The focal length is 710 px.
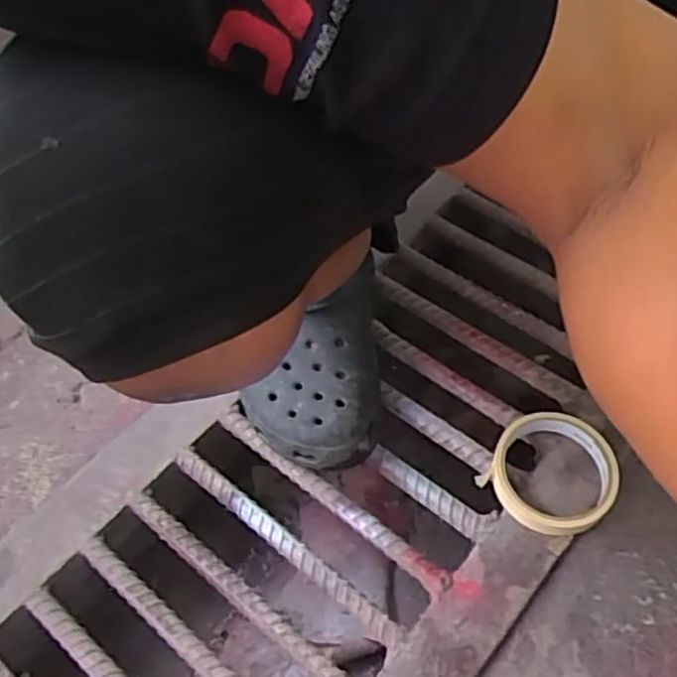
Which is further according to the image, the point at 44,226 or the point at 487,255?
the point at 487,255

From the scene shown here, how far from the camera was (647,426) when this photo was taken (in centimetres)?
18.9

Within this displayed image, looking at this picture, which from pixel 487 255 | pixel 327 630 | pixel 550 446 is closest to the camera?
pixel 550 446

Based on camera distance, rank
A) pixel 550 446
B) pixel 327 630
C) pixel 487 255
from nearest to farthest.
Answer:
pixel 550 446
pixel 327 630
pixel 487 255

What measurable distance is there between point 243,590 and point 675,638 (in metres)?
0.302

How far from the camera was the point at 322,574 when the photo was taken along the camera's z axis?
512mm

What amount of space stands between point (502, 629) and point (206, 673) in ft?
0.666

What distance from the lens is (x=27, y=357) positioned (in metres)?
0.635

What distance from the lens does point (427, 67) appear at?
18.1 centimetres

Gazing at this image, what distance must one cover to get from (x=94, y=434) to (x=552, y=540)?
0.375 metres

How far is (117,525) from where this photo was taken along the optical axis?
1.836ft

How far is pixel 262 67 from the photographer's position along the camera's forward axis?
0.189 m

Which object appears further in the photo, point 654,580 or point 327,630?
point 327,630

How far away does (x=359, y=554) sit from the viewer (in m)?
0.637

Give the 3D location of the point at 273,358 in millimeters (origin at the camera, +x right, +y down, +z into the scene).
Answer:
(-23, 7, 246)

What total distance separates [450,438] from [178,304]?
0.400 metres

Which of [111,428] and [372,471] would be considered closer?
[111,428]

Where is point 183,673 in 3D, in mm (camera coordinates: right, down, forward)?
(-133, 287, 607)

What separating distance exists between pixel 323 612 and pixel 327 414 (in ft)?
0.680

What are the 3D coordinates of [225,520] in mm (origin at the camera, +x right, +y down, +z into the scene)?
(-104, 169, 657)

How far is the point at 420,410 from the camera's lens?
581 millimetres

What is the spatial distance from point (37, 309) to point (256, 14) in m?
0.106

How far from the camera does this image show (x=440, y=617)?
490 millimetres
